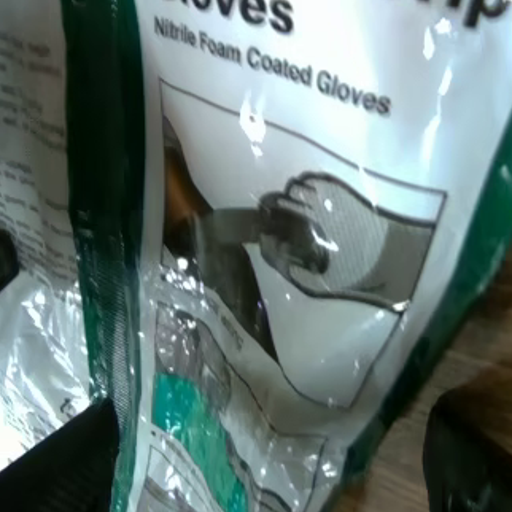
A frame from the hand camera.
Is 7.4 centimetres more than the distance from the fingertips to the packet?
Yes

